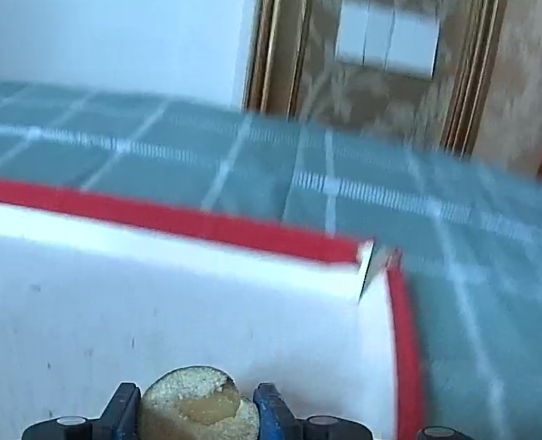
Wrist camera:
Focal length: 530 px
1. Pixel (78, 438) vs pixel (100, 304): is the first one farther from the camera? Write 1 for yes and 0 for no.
0
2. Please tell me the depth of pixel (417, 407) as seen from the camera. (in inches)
7.1 inches.
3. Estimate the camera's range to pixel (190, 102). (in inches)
23.1 inches.
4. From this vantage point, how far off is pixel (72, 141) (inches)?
17.5 inches.
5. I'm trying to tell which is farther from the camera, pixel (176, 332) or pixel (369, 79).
Pixel (369, 79).
